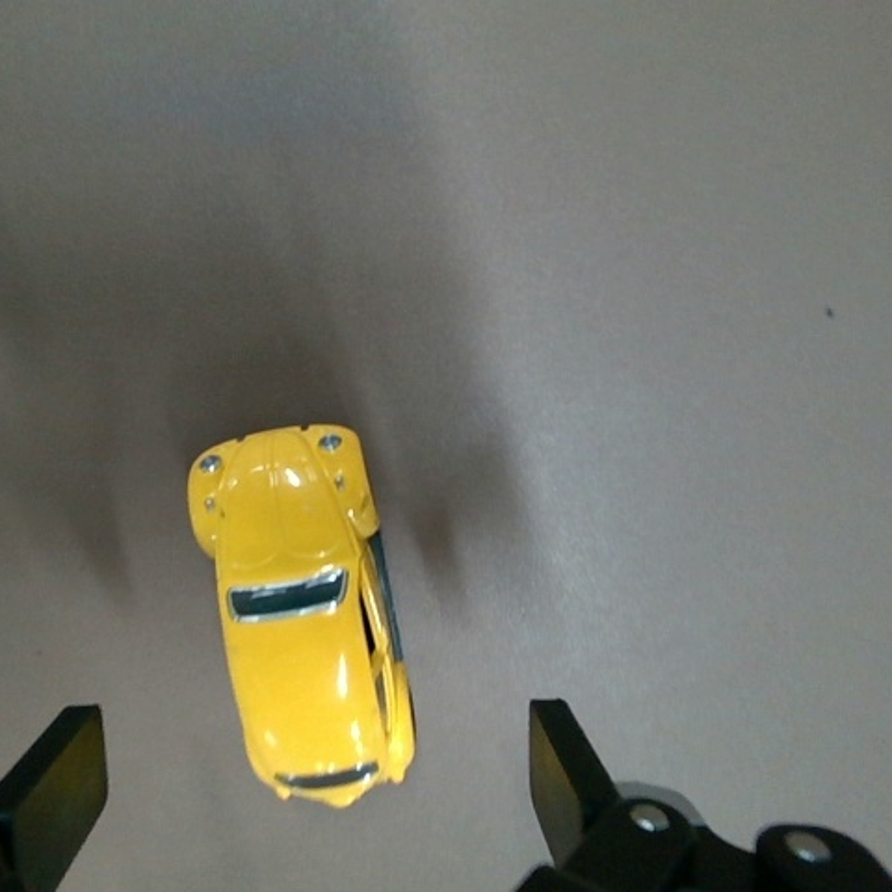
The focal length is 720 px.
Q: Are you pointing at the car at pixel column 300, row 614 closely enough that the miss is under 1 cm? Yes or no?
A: No.
